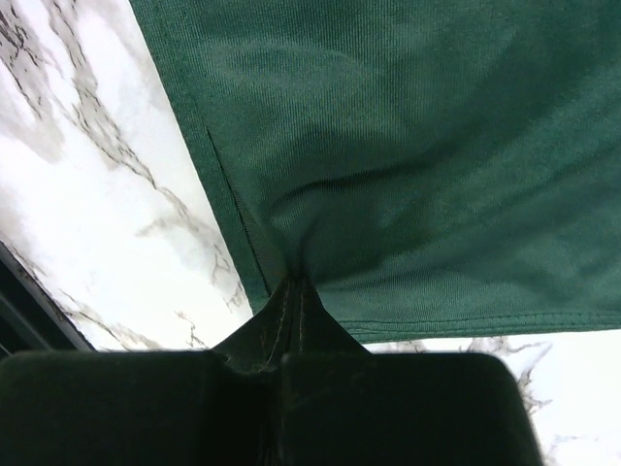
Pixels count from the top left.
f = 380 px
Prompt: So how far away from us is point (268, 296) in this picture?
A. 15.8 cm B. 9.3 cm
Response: A.

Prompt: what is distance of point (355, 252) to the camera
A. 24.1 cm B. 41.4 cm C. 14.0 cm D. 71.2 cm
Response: C.

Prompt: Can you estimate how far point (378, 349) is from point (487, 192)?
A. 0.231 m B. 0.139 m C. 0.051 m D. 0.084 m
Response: D.

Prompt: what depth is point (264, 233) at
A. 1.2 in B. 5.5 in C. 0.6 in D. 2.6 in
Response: B.

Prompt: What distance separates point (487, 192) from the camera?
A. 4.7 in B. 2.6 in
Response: A.

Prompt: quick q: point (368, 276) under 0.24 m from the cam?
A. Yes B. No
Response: A.

